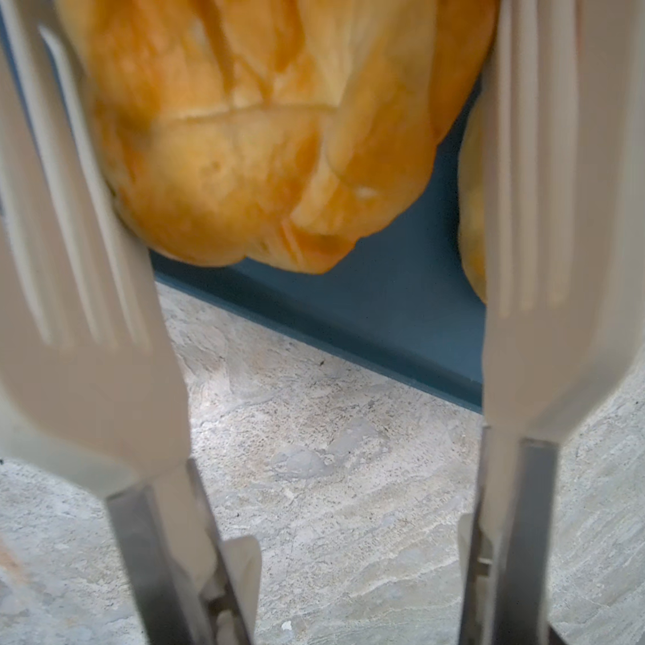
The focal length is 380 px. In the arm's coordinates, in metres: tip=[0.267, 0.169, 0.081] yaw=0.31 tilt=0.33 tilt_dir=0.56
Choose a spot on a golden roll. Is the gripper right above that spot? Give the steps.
Golden roll: pixel (260, 136)
Spot straight below the gripper: (290, 434)
Gap right in the image ~ -0.011 m
Gap up in the image ~ 0.092 m
Image right, in the arm's axes = (cos(yaw), sin(yaw)) = (cos(0.31), sin(0.31)) = (0.952, 0.305)
Image up, in the arm's axes = (-sin(yaw), cos(yaw)) = (-0.305, 0.952)
Move = gap right * image right + gap up * image up = -0.011 * (0.952, 0.305) + 0.092 * (-0.305, 0.952) = (-0.039, 0.084) m
Target = tip + move = (0.267, 0.169) + (-0.039, 0.084) = (0.228, 0.253) m
Distance to move = sqrt((-0.039)**2 + 0.084**2) = 0.093 m
Lined up (within 0.02 m)? 0.093 >= 0.02, so no
